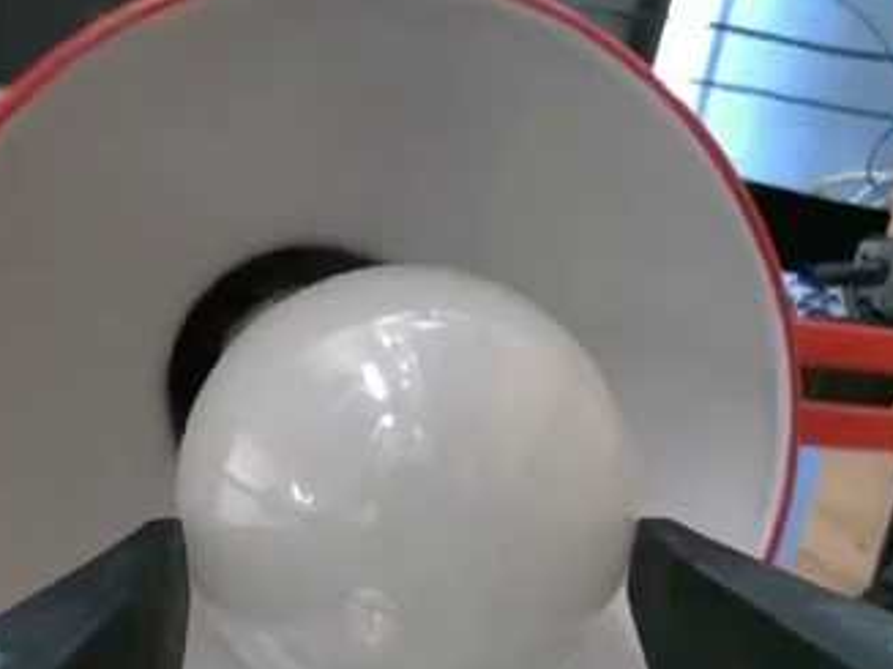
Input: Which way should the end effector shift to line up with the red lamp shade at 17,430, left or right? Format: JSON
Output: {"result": "left"}
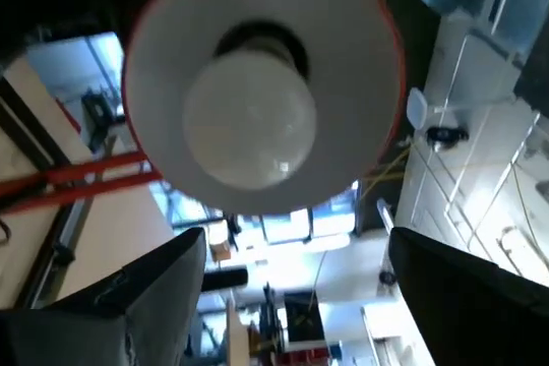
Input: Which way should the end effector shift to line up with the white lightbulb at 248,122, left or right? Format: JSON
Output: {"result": "left"}
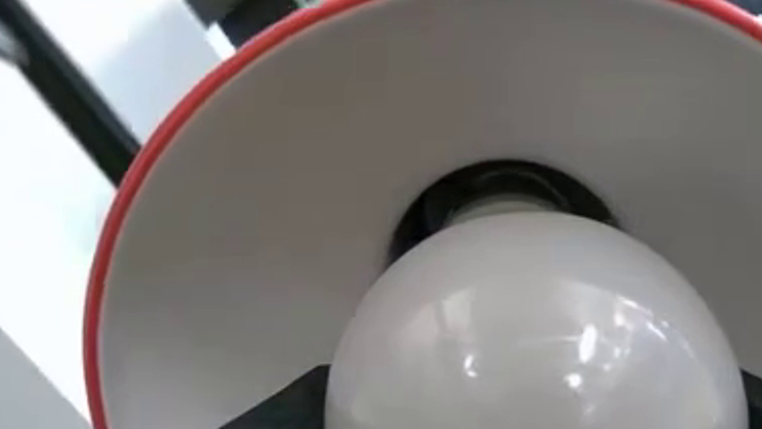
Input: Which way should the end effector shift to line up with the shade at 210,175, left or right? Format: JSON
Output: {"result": "left"}
